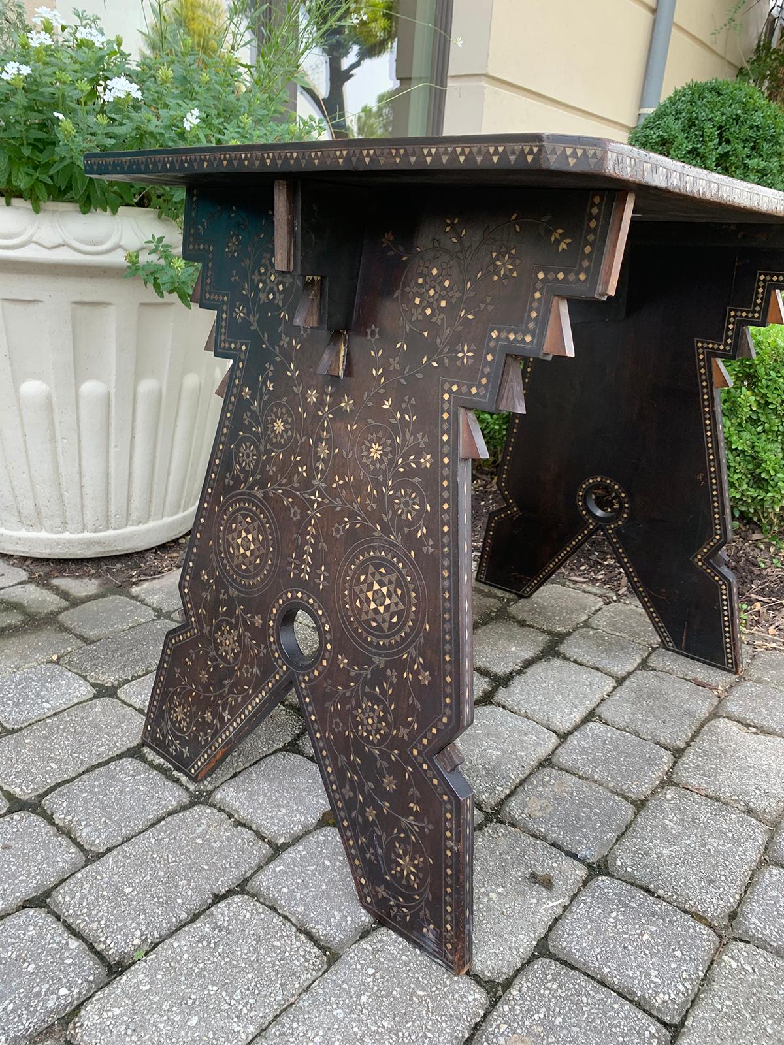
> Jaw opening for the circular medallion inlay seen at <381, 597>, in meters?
around 0.081 m
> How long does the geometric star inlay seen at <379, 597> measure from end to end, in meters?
around 0.048 m
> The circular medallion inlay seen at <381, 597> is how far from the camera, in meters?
around 0.750 m
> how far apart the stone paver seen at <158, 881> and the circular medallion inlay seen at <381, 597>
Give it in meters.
around 0.276 m
